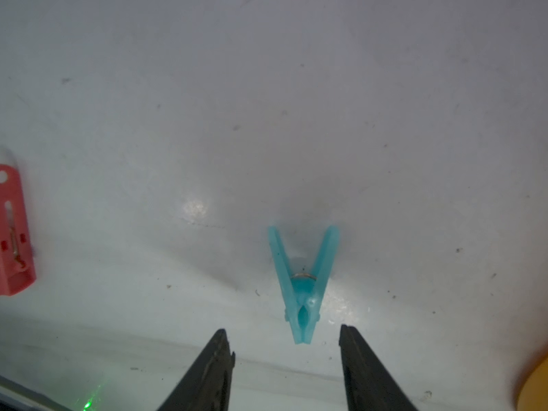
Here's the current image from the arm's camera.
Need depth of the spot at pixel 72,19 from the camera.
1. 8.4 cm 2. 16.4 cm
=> 1
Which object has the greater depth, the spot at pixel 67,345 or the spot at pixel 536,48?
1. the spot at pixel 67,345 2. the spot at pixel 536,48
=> 1
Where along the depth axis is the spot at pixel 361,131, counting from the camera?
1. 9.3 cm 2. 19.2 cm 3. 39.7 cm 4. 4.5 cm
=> 1
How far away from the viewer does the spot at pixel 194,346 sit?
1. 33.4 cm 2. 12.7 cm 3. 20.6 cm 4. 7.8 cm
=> 2
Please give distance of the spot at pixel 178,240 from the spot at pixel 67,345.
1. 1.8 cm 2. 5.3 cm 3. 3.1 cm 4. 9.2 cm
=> 4
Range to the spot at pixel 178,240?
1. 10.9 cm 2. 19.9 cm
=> 1
